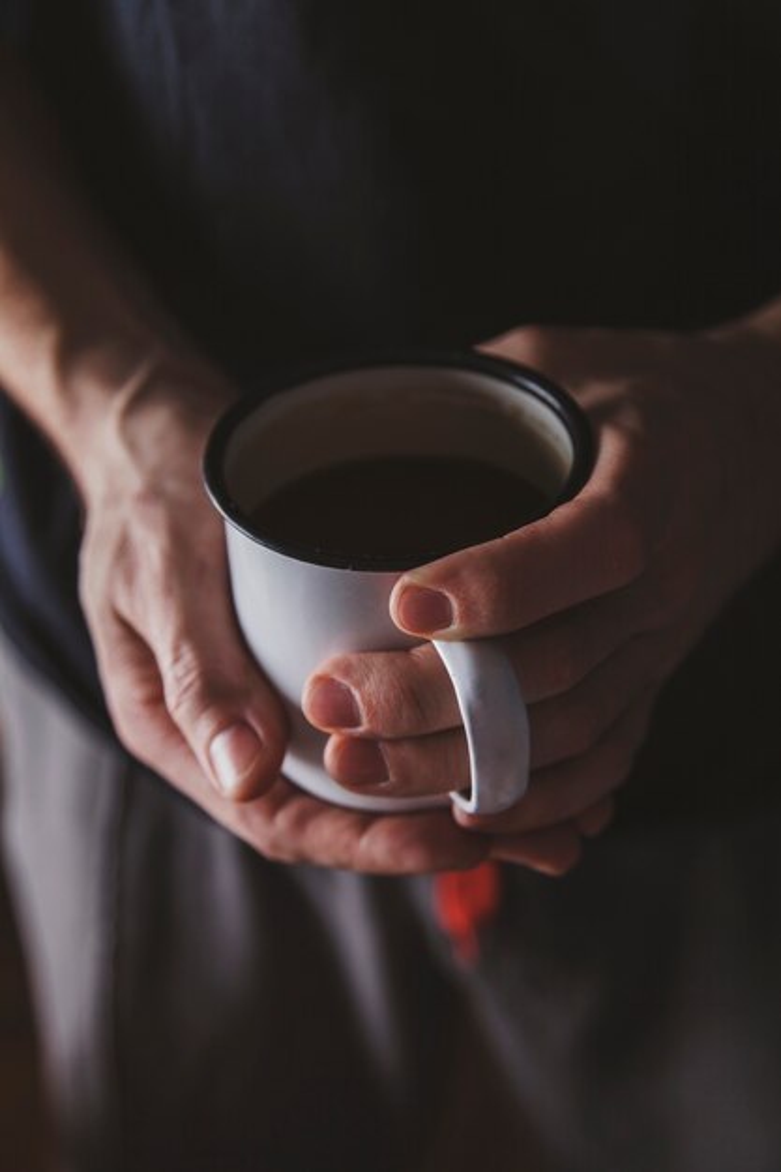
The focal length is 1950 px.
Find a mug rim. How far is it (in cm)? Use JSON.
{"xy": [386, 362], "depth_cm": 43.5}
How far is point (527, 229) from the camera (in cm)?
51.5
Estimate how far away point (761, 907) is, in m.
0.556
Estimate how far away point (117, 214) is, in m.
0.562
